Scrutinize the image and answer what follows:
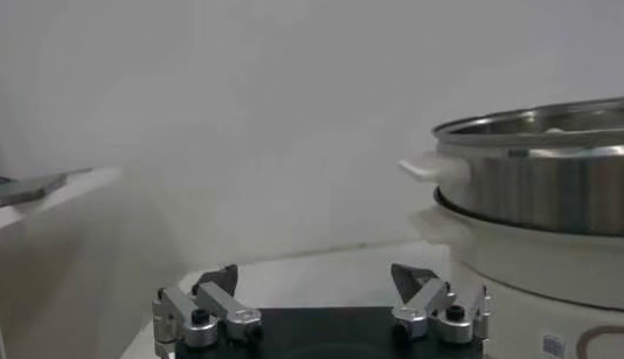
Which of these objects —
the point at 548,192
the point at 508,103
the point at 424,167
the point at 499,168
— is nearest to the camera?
the point at 548,192

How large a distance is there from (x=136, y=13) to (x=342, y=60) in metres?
0.363

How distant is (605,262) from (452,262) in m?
0.147

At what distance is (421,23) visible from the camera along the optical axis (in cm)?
64.9

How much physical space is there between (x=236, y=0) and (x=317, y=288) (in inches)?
19.10

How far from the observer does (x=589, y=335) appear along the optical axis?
0.279 meters

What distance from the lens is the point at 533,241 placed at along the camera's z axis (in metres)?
0.292

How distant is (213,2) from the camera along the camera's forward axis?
0.643 metres

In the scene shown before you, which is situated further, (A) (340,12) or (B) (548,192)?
(A) (340,12)

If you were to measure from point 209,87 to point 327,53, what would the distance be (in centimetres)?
21.2

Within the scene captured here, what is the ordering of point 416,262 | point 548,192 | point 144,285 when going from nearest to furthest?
point 548,192 → point 416,262 → point 144,285

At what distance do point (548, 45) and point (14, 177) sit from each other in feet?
3.193

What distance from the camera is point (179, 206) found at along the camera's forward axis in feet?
2.310

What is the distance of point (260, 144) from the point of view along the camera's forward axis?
2.245 feet

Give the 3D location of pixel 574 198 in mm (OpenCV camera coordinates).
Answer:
(178, 13, 270)

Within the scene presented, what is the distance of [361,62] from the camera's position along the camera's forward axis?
660 mm

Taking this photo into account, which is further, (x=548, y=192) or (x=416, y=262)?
(x=416, y=262)

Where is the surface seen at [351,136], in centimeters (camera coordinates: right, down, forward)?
(6.8, -7.5, 68.2)

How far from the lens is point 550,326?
295 millimetres

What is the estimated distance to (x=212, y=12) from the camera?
2.118ft

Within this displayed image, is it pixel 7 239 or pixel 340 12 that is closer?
pixel 340 12

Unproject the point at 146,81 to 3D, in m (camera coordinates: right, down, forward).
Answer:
(-0.292, -0.173, 0.665)

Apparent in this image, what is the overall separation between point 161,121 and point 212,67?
0.433 ft
